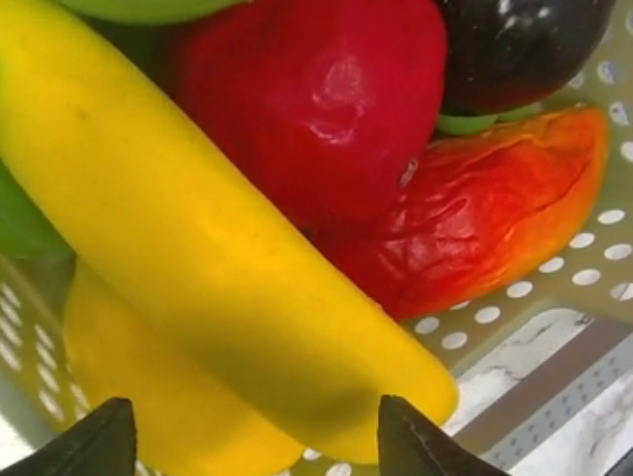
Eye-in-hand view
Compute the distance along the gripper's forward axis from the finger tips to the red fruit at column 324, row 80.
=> ~2.3 inches.
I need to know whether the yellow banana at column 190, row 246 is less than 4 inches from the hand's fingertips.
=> Yep.
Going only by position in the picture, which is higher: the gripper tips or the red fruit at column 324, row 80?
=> The red fruit at column 324, row 80.
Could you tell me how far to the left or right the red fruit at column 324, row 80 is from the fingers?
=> Right: 0.6 inches.
